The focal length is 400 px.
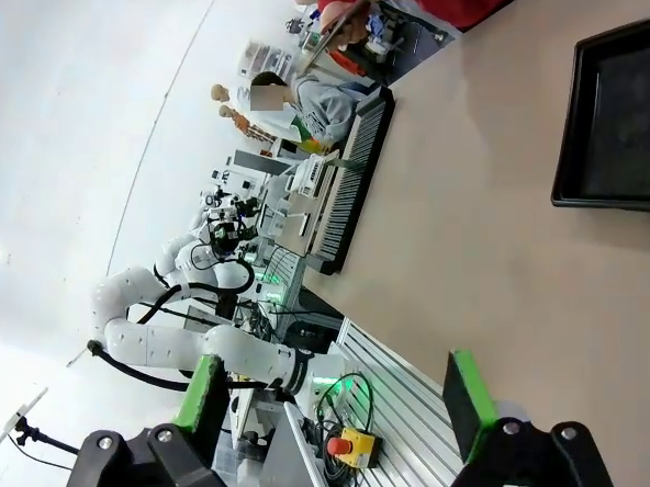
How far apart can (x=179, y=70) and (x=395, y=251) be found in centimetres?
481.3

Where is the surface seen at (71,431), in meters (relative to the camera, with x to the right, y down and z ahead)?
(-2.274, 1.680, 2.724)

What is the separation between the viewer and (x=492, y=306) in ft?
1.314

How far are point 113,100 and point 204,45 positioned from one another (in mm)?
1370

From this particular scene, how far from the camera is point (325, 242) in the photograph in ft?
3.354

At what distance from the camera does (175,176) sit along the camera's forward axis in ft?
15.161

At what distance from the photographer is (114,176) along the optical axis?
4.438m

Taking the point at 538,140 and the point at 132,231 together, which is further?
the point at 132,231

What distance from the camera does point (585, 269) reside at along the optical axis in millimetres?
292

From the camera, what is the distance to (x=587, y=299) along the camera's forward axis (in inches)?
11.03

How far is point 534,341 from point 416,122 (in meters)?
0.552

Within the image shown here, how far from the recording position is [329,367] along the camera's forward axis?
1.031m

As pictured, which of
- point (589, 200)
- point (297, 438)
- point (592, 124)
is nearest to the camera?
point (589, 200)

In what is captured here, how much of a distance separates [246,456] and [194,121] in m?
3.921

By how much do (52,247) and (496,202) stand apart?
542.5 cm

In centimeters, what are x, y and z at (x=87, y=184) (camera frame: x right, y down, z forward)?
(-303.1, -76.3, 435.8)

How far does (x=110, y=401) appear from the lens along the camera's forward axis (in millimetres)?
3534

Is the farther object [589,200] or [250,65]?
[250,65]

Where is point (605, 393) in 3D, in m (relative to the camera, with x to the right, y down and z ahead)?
(0.214, 0.113, 0.230)

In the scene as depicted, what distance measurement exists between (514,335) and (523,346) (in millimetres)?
18

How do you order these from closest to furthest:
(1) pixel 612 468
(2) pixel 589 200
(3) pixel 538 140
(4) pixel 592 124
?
(1) pixel 612 468 → (2) pixel 589 200 → (4) pixel 592 124 → (3) pixel 538 140

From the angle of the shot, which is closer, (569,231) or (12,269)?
(569,231)

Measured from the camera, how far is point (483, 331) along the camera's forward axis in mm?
399
